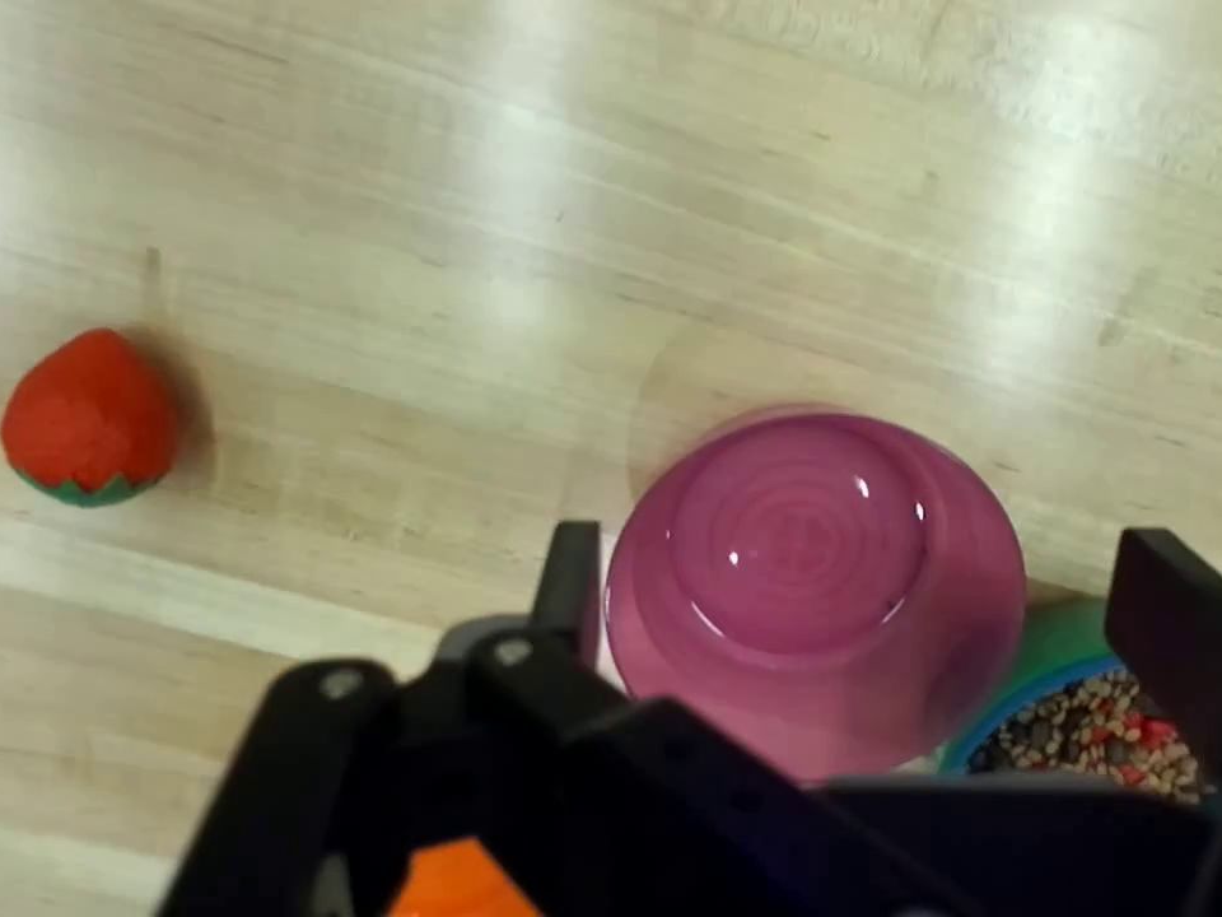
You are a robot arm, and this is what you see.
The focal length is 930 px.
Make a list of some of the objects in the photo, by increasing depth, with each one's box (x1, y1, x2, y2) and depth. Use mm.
orange object: [0, 329, 178, 506], 259 mm
green bowl: [939, 599, 1121, 773], 283 mm
pink bowl: [606, 414, 1026, 781], 312 mm

